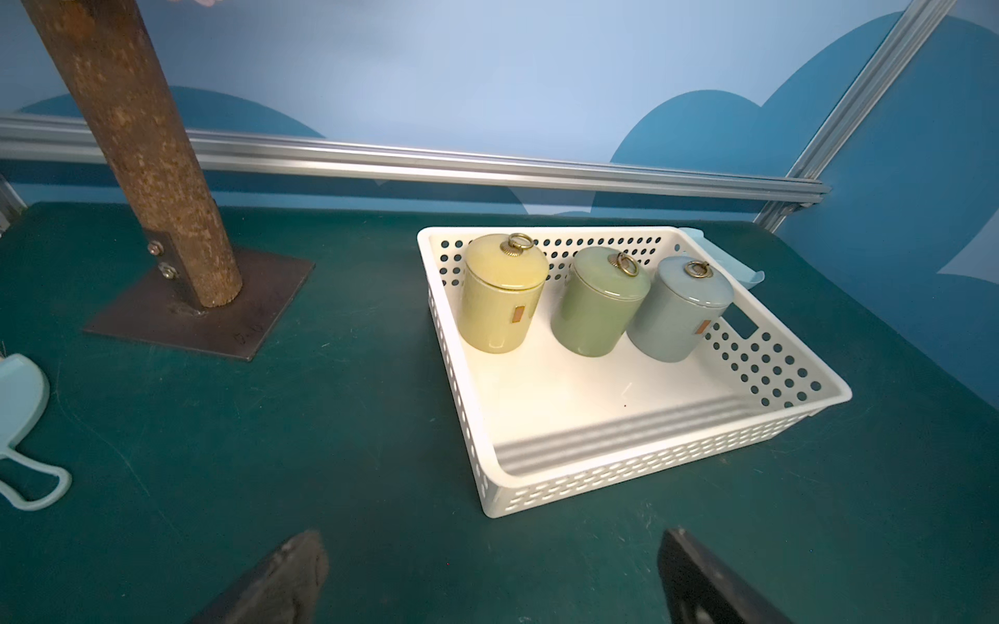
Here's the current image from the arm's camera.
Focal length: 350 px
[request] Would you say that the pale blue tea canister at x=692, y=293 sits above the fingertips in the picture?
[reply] yes
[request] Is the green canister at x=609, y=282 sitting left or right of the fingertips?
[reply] right
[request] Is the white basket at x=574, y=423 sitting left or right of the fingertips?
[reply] right
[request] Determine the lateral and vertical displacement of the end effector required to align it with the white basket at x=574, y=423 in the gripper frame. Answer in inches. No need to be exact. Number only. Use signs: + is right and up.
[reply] (3, -5)
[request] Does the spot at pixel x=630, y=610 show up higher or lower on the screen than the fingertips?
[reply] lower
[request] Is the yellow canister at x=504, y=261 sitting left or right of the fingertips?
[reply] right
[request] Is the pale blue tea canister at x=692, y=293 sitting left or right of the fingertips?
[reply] right
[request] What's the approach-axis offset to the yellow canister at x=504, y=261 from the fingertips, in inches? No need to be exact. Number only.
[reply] 9
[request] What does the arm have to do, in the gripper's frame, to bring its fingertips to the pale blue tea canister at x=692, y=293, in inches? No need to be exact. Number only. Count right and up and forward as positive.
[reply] (8, -1, 10)
